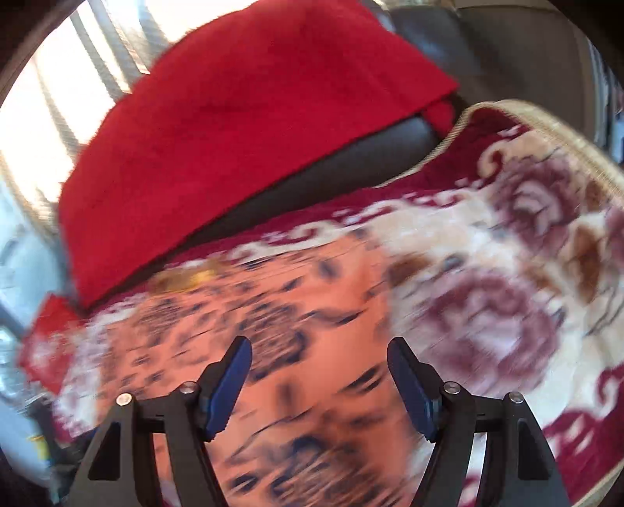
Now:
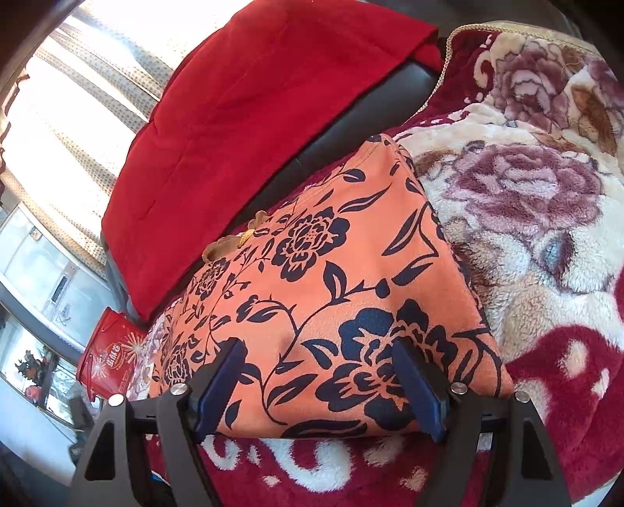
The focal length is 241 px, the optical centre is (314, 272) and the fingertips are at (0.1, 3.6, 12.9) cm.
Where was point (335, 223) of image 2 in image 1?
[301, 332]
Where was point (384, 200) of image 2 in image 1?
[352, 334]
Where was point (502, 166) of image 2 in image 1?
[474, 307]
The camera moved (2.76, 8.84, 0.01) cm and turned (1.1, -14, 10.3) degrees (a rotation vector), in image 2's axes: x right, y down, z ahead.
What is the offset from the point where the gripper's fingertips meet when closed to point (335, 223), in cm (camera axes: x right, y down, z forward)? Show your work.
In image 1: (301, 332)
Lens distortion: small
Corrected for the turn = (301, 332) rotated by (-1.1, 14, -10.3) degrees = (372, 334)
Shift in y = 334 - 223 = 111 px
Pixels from centre = 334 - 272 = 62 px
Depth = (focal length · move down - pixels from centre · move ahead) / shift = (241 · 8.84 - 62 · 0.01) / 111 = (2130.44 - 0.62) / 111 = 2129.82 / 111 = 19.2 cm
Right of the camera = (x - centre x) · depth / focal length = (335 - 314) · 19.2 / 241 = 1.7 cm
Down from the camera = (y - centre y) · depth / focal length = (223 - 272) · 19.2 / 241 = -3.9 cm
From the fingertips = (right, down, depth) - fingertips = (1.7, -3.9, 19.2) - (0.1, 3.6, 12.9) = (1.6, -7.5, 6.3) cm
Between the fingers? no
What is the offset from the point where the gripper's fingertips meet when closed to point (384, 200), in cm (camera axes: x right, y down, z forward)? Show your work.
In image 1: (352, 334)
Lens distortion: small
Corrected for the turn = (352, 334) rotated by (-1.1, 14, -10.3) degrees = (428, 330)
Shift in y = 330 - 200 = 130 px
Pixels from centre = 330 - 272 = 58 px
Depth = (focal length · move down - pixels from centre · move ahead) / shift = (241 · 8.84 - 58 · 0.01) / 130 = (2130.44 - 0.58) / 130 = 2129.86 / 130 = 16.4 cm
Right of the camera ≈ 5.1 cm
Down from the camera ≈ -5.2 cm
From the fingertips = (right, down, depth) - fingertips = (5.1, -5.2, 16.4) - (0.1, 3.6, 12.9) = (5.0, -8.8, 3.5) cm
Between the fingers? no
